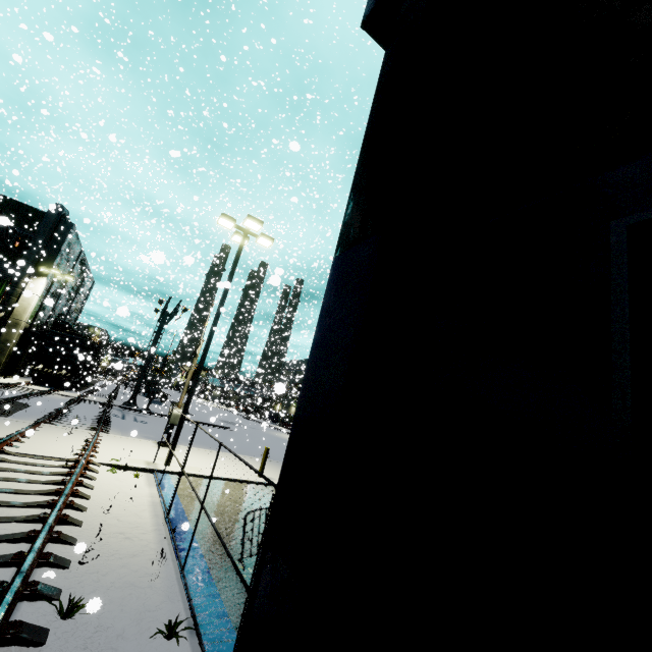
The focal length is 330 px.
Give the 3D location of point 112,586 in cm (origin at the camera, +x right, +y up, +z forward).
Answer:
(-307, -375, 470)

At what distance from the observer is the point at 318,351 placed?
13.0 ft

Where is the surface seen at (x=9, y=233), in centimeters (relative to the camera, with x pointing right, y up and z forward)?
(-2799, 816, 2884)

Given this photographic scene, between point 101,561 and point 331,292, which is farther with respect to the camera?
point 101,561

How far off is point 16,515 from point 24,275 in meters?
30.9

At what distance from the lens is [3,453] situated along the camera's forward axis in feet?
29.0

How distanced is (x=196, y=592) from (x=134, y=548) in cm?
170

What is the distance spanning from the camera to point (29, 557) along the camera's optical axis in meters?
4.24

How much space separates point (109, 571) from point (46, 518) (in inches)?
70.9

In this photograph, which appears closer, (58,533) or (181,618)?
(181,618)

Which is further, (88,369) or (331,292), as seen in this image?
(88,369)

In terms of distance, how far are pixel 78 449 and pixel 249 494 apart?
19.3 feet

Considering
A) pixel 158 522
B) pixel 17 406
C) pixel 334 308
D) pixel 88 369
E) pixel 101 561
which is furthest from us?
pixel 88 369

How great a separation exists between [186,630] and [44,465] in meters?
7.33

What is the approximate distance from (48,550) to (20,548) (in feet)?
1.17

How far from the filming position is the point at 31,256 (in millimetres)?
28141

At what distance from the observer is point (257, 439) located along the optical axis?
29.8 metres

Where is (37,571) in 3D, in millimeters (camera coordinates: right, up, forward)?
(-3931, -3335, 4438)

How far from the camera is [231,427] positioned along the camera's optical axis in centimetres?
3588

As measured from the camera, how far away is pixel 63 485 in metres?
7.64

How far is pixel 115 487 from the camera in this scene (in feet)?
28.6

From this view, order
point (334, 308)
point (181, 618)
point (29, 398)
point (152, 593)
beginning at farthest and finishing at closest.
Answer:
point (29, 398) → point (152, 593) → point (181, 618) → point (334, 308)

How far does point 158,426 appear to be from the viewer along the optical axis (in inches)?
906
